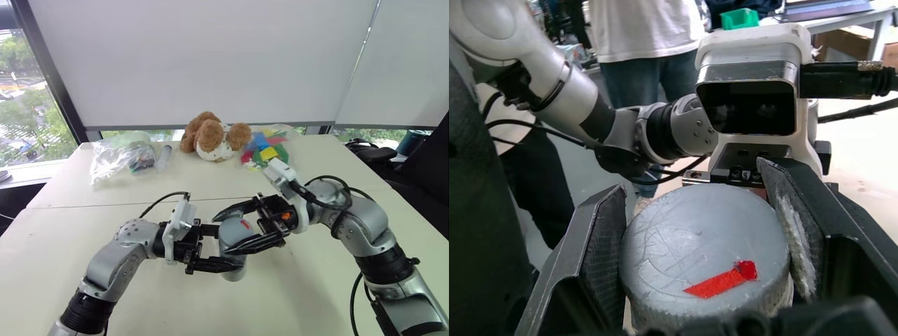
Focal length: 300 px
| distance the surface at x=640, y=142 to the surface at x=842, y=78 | 0.211 m |
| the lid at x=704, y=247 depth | 0.080 m |
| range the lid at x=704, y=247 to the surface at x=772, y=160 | 0.035 m |
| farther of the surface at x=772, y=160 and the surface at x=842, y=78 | the surface at x=842, y=78 |
